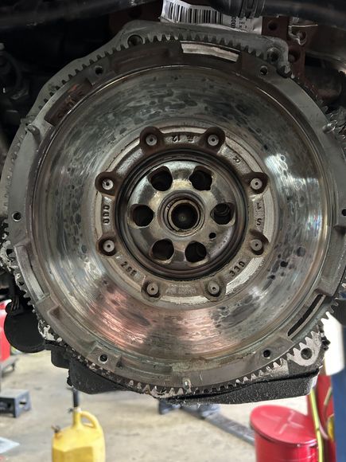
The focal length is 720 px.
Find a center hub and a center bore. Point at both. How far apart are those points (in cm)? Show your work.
Center hub: at (184, 215), depth ≈ 66.1 cm
Center bore: at (182, 214), depth ≈ 66.2 cm
Difference across the image ≈ 0.2 cm
Depth difference = 66.2 - 66.1 = 0.1 cm
Straight-line distance = √(difference across the image² + depth difference²) = √(0.2² + 0.1²) = 0.2 cm
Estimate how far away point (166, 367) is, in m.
0.598
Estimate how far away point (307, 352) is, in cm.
64.2
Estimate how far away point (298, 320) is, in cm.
59.4
